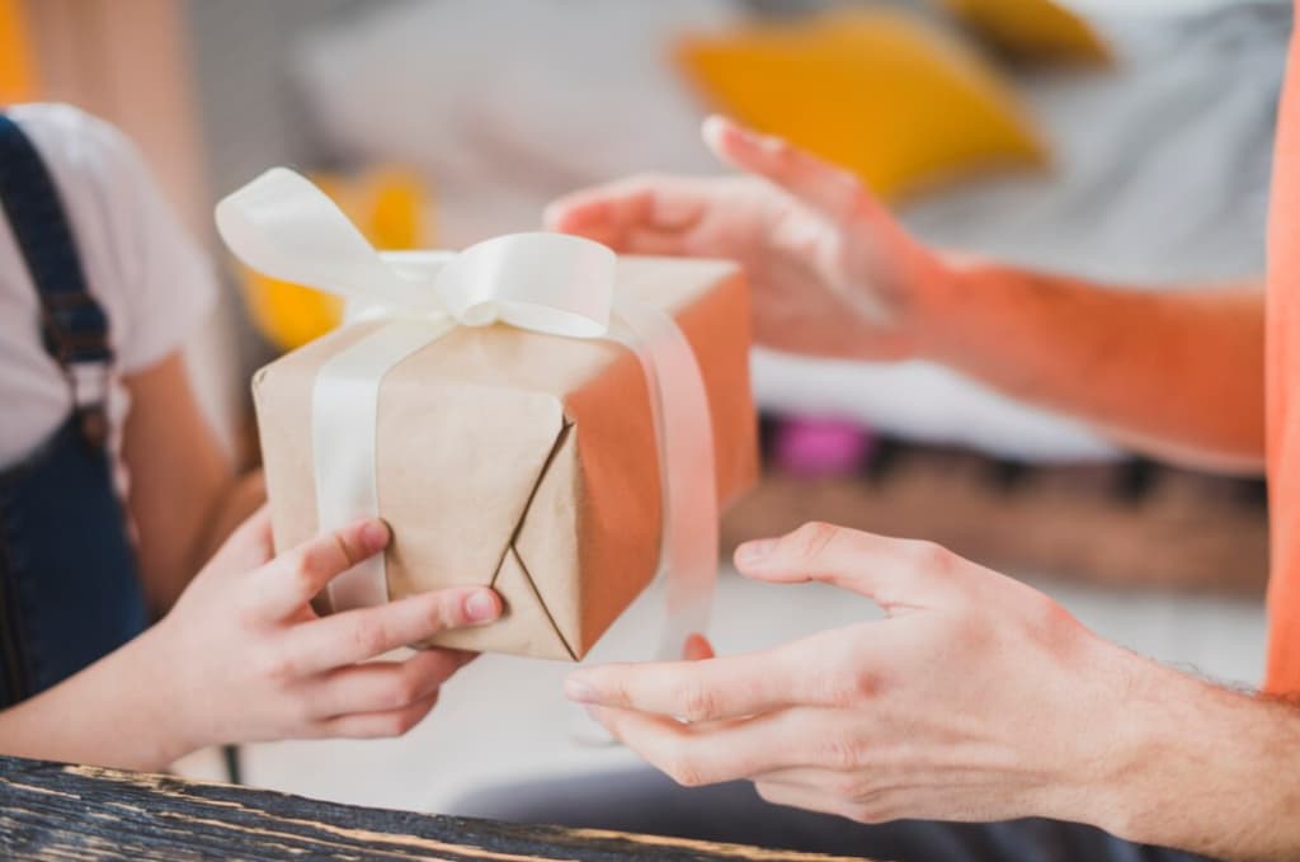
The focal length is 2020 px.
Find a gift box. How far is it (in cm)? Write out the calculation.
Pixel: (524, 455)
Opposite edges: (274, 514), (750, 400)
Span in the image = √((750 - 274)² + (514 - 400)²) = 489 px
Actual span ≈ 15.4 cm
Depth = focal length · actual span / span in the image = 2020 · 15.4 / 489 = 63.6 cm
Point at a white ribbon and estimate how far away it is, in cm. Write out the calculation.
Pixel: (477, 297)
Opposite edges: (216, 211), (715, 499)
Span in the image = √((715 - 216)² + (499 - 211)²) = 576 px
Actual span ≈ 18.7 cm
Depth = focal length · actual span / span in the image = 2020 · 18.7 / 576 = 65.6 cm
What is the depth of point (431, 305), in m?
0.666
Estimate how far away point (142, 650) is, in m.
0.667
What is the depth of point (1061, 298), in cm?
94.0
